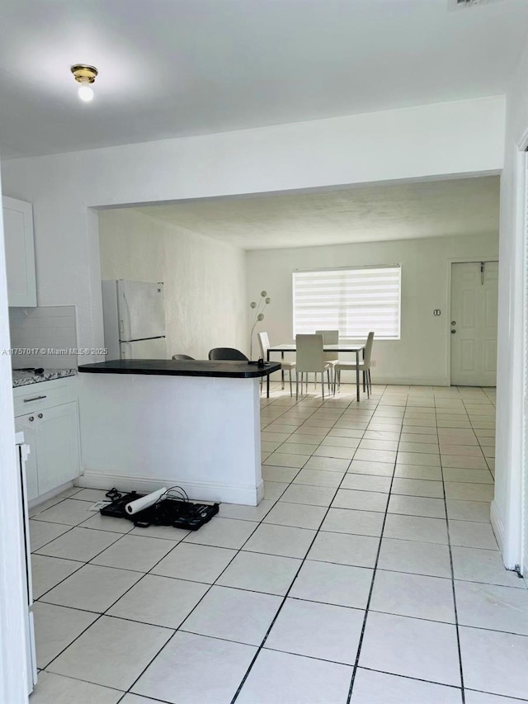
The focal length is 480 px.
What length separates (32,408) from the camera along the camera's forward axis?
3.00 m

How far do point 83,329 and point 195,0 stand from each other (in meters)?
2.29

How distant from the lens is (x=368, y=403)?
6406mm

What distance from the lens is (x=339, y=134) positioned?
109 inches

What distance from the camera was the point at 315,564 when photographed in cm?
235

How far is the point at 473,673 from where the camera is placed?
162 centimetres

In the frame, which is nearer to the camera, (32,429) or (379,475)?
(32,429)

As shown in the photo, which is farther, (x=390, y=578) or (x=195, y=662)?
(x=390, y=578)

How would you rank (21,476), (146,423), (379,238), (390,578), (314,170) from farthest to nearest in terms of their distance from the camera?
(379,238) → (146,423) → (314,170) → (390,578) → (21,476)

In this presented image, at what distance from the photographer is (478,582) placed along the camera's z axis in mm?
2174

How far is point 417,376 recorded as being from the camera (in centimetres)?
784

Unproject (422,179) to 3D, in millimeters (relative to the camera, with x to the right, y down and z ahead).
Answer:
(889, -965, 2697)

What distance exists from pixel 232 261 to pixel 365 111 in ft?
17.3

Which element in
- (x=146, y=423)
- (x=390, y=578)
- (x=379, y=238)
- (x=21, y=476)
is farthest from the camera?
(x=379, y=238)

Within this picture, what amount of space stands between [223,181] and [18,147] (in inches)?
55.5

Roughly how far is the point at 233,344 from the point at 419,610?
6084 millimetres

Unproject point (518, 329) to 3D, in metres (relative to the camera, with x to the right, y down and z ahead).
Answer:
(1.16, -0.10, 2.20)

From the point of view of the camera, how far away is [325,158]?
279 cm

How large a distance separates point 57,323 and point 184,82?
194 centimetres

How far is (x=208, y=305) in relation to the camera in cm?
686

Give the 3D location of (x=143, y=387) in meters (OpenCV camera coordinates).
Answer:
(-0.82, 0.24, 3.30)

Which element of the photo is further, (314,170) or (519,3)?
(314,170)

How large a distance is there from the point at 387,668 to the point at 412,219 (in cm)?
528
